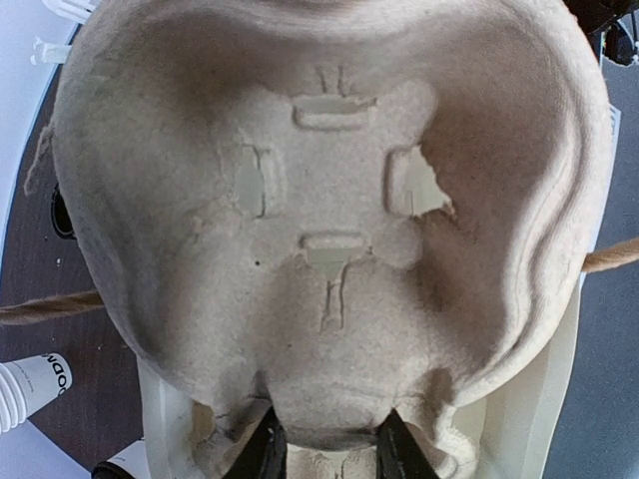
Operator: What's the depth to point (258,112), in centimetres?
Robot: About 7.9 cm.
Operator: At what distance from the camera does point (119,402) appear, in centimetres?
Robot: Roughly 38.1 cm.
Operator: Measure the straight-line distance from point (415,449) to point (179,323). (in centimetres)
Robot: The distance is about 6.6 cm.
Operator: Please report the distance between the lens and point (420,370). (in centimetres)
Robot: Around 8.5 cm.
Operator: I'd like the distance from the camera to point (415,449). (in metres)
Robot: It's about 0.068 m away.
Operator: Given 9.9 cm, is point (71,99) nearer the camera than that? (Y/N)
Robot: Y
